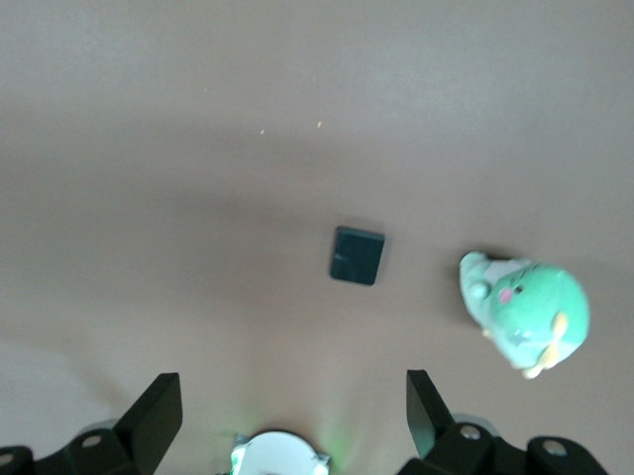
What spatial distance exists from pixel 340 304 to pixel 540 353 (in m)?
0.29

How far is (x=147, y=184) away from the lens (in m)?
0.60

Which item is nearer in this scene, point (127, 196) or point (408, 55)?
point (408, 55)

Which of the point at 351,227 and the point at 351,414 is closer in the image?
the point at 351,227

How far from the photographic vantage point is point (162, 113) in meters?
0.56

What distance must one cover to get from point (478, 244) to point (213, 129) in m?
0.42

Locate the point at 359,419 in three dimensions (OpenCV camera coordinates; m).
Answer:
(0.072, 0.328, 0.695)

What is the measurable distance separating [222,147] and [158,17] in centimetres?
19.0

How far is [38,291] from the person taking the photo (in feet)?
2.26

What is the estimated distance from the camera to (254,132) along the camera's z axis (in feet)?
1.81

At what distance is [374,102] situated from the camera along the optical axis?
0.52 meters

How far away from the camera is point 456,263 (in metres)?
0.58

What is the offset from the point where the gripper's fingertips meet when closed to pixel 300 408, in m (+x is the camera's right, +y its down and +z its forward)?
(-0.024, 0.252, 0.539)

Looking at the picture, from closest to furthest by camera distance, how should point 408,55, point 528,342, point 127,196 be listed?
point 528,342
point 408,55
point 127,196

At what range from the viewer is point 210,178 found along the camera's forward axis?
581mm

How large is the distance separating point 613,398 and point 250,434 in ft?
2.09

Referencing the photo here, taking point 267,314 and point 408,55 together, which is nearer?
point 408,55

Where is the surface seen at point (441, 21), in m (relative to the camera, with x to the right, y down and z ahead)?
(0.154, -0.275, 0.479)

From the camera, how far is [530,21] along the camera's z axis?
467 mm

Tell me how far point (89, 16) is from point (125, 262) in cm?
37.0

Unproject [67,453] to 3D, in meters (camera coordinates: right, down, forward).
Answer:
(-0.066, 0.056, 0.100)

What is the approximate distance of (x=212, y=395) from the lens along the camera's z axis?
2.354 ft

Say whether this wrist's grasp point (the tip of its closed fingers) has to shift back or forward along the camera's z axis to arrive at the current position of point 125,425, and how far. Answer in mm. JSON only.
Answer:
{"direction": "back", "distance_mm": 49}

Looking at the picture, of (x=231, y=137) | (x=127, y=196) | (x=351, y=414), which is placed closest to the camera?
(x=231, y=137)

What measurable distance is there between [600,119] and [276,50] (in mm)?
434

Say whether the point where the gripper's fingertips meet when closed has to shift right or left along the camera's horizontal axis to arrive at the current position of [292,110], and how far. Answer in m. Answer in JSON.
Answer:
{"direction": "left", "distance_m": 0.026}

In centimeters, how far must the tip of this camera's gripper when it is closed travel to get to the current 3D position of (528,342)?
35.6
